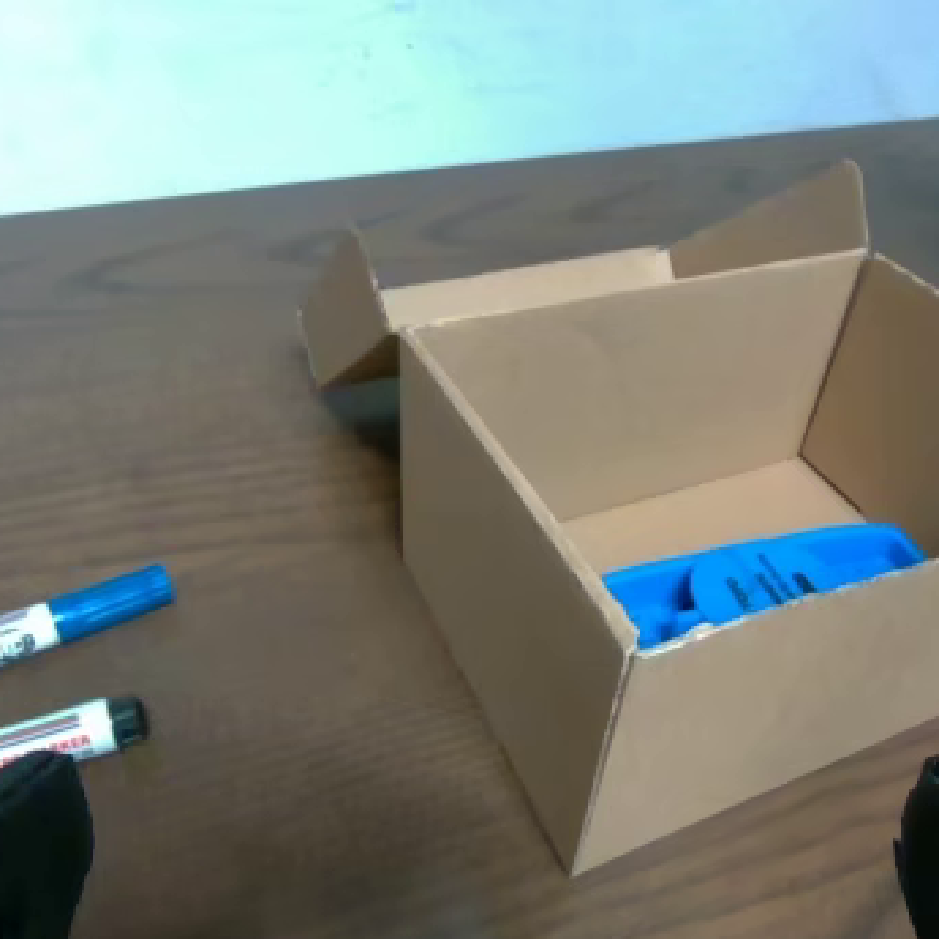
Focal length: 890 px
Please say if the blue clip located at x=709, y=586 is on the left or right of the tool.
Right.
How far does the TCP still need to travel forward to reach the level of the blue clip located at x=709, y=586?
Approx. 18 centimetres.
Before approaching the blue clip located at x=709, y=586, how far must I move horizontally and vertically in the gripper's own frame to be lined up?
7 centimetres to the right, 8 centimetres down.
